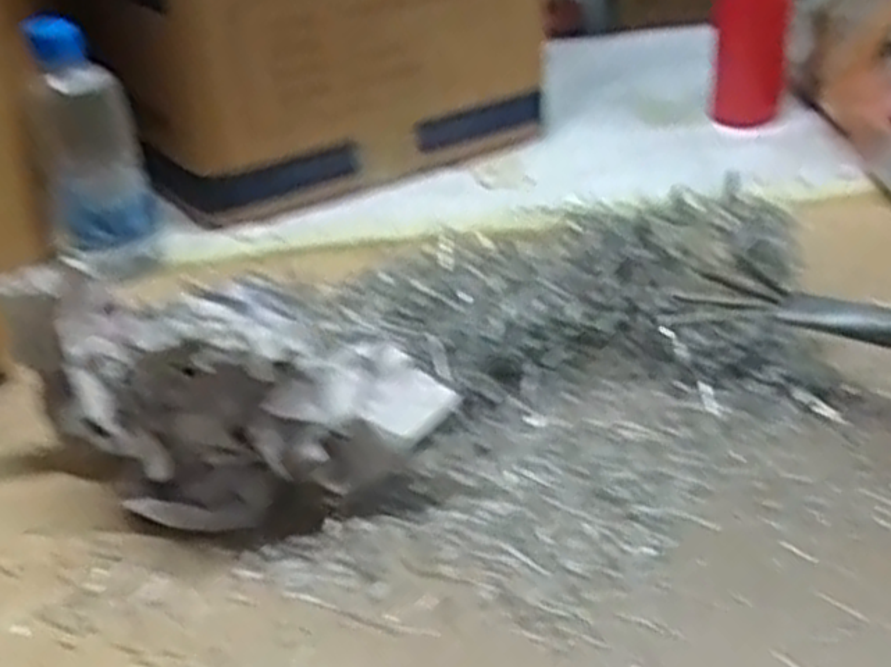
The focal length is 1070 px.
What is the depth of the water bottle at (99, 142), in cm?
79.8
